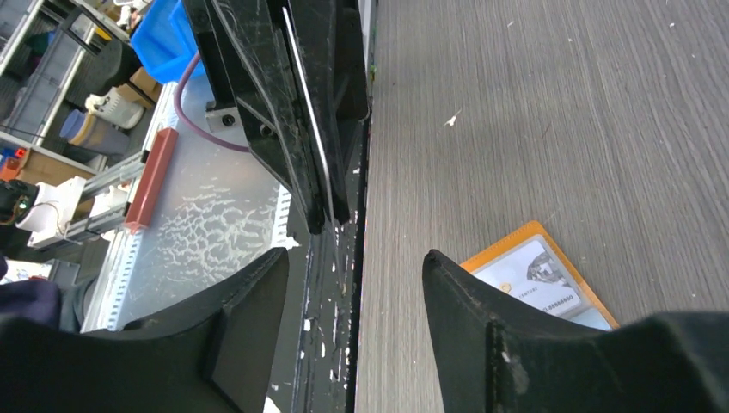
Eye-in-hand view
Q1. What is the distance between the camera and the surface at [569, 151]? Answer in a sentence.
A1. The camera is 30.7 cm from the surface at [569, 151].

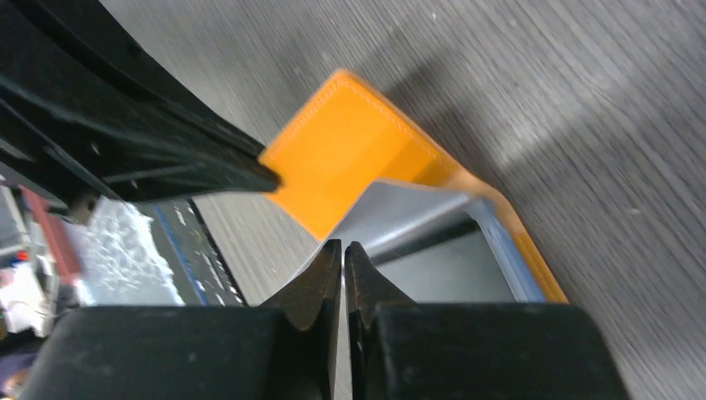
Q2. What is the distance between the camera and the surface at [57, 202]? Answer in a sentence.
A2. The camera is 16.4 cm from the surface at [57, 202].

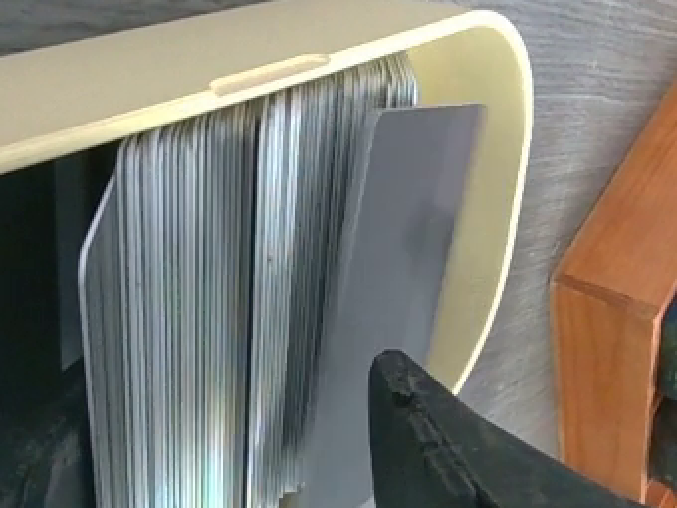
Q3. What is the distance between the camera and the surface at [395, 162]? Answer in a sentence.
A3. The camera is 16.0 cm from the surface at [395, 162].

